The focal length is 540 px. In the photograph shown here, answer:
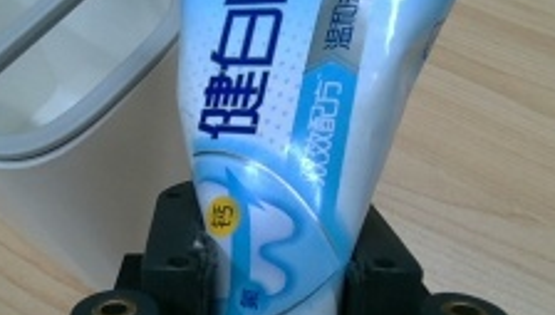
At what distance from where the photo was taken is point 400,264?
0.257 ft

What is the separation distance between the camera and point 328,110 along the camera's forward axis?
7.7 cm

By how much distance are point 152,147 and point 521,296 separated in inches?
6.13

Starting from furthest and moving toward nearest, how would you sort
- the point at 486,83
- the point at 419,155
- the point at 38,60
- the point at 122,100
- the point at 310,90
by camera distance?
the point at 486,83 > the point at 419,155 > the point at 38,60 > the point at 122,100 > the point at 310,90

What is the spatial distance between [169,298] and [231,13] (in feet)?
0.14

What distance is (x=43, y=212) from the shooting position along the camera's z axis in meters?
0.14

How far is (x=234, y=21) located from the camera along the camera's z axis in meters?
0.08

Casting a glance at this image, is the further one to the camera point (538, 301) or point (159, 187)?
point (538, 301)

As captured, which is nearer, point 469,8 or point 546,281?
point 546,281

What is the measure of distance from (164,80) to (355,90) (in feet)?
0.24

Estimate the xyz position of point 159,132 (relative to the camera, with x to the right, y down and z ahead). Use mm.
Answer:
(-34, -7, 151)

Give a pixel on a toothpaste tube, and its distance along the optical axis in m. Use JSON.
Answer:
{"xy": [298, 135], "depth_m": 0.077}

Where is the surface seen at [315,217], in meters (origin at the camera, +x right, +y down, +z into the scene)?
(0.005, 0.009, 0.077)

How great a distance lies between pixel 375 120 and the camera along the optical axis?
78mm

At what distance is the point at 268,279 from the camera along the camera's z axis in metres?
0.08

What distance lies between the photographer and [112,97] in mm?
123

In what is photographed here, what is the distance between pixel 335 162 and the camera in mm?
77

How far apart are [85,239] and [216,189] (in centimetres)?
9.4
